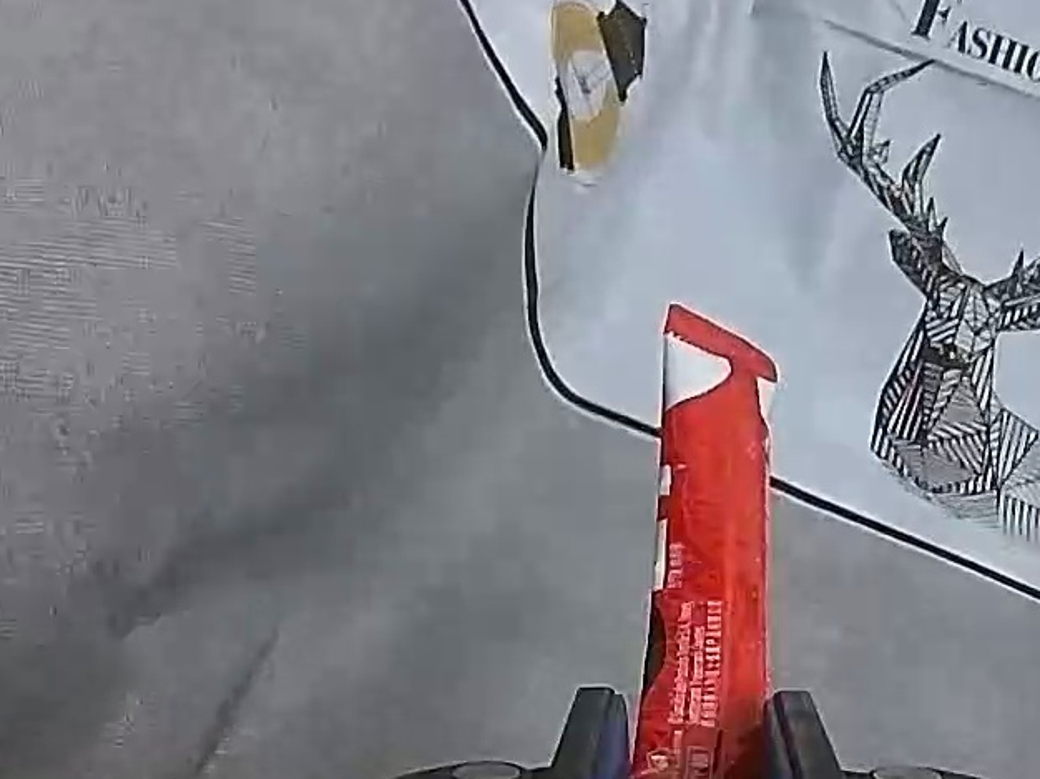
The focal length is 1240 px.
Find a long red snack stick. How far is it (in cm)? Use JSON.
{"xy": [706, 577], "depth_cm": 16.7}
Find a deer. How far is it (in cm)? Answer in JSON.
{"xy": [999, 311], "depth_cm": 51.0}
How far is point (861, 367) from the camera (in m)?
0.495
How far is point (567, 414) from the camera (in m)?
0.429
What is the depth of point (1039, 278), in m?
0.519
